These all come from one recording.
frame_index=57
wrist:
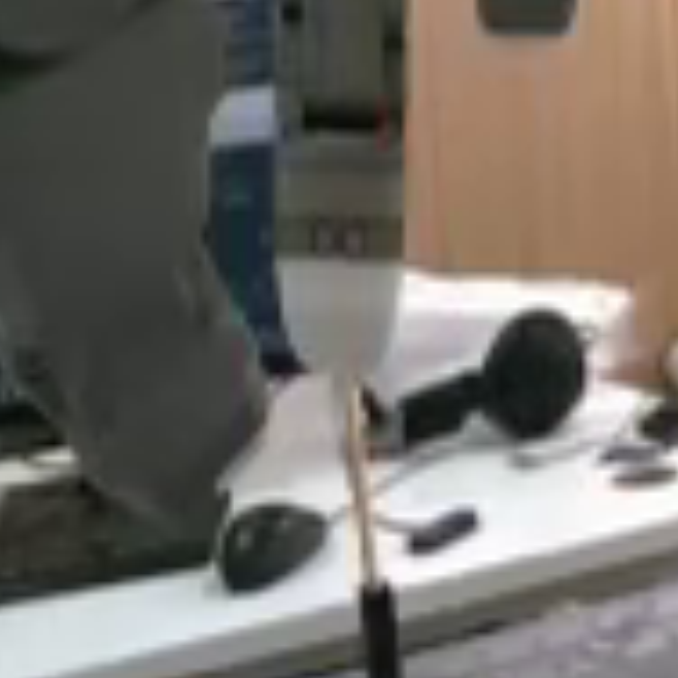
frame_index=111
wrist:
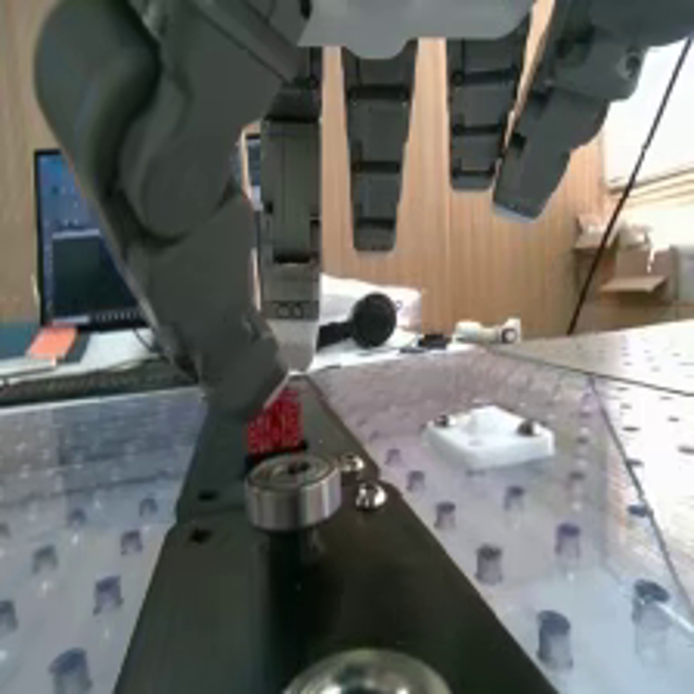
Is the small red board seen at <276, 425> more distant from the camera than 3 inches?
Yep
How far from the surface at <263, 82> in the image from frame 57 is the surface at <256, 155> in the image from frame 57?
Roughly 2.3 inches.
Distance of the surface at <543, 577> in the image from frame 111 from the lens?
That's 4.1 inches.
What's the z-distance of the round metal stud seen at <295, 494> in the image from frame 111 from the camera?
It's 3.8 inches away.
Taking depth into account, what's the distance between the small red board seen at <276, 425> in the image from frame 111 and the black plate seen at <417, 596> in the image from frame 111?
Just about 3.3 inches.
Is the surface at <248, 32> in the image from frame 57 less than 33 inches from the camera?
Nope
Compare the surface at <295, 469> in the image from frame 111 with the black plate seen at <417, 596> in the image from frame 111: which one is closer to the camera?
I'd say the black plate seen at <417, 596> in the image from frame 111.
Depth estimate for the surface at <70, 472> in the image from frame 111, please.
8.0 inches.
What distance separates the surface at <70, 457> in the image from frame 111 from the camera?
The surface at <70, 457> in the image from frame 111 sits about 8.8 inches away.
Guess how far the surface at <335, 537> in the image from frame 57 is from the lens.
Somewhere near 32.5 inches.
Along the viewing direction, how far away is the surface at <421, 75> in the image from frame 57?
The depth is 102.0 inches.
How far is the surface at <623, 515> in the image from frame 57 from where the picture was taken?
29.6 inches.
